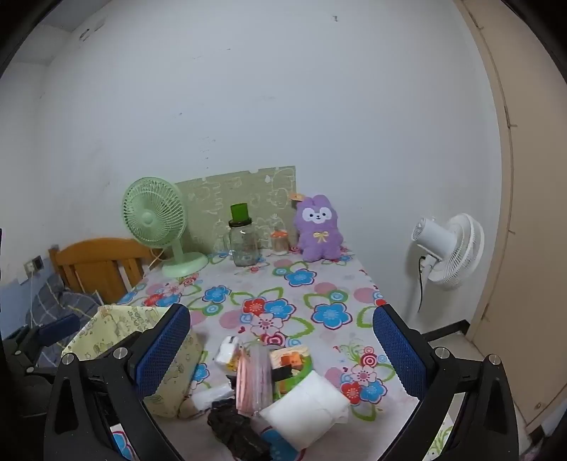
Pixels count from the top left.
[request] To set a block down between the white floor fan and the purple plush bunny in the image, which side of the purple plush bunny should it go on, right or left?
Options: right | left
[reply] right
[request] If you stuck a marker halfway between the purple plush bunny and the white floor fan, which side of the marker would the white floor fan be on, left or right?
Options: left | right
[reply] right
